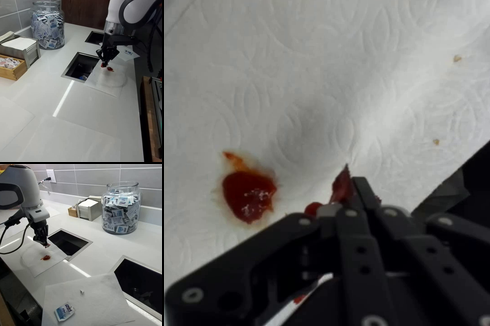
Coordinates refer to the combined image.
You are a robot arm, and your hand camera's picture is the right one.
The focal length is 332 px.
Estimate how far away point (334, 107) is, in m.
0.197
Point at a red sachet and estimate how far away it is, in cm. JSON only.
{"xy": [342, 186], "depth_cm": 15.4}
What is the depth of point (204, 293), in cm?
8.6
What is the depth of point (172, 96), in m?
0.190
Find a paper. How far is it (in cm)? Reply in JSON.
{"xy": [324, 68], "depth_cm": 19.0}
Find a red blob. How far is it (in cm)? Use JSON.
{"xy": [249, 197], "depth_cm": 20.7}
